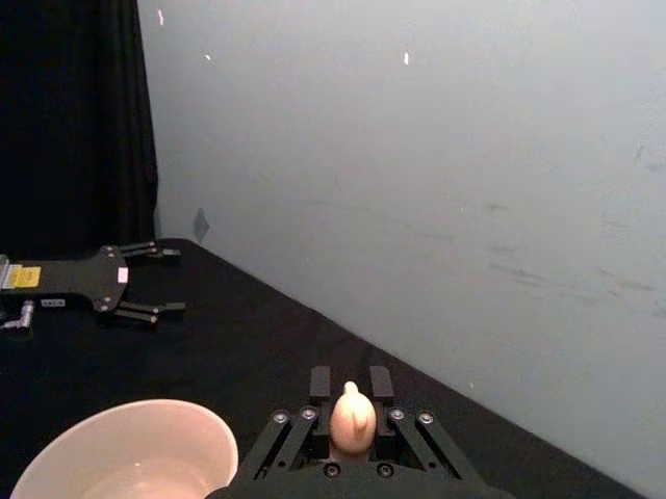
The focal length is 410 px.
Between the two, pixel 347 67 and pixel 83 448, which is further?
pixel 347 67

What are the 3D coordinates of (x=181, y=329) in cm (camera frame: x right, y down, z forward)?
(-20.4, 10.8, 55.8)

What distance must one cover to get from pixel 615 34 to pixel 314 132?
0.352 meters

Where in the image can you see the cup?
(125,449)

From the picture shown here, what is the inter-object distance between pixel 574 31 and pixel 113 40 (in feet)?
2.858

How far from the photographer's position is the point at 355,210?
54.4cm

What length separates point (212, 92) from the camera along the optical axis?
73.2 cm

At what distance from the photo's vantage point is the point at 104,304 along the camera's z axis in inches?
14.18

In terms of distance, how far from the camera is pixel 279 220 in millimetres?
666

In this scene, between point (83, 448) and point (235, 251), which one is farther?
point (235, 251)

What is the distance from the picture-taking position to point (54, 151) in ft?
2.798

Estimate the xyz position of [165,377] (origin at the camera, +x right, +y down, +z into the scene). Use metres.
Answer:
(-0.185, 0.144, 0.458)

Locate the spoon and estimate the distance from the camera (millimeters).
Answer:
(354, 419), 132 millimeters

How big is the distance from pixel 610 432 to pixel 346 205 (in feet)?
1.233

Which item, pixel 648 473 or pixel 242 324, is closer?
pixel 648 473

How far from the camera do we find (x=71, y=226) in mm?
917

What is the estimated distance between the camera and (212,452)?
30.1 cm

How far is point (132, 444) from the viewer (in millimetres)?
312

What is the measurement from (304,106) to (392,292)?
0.285 metres
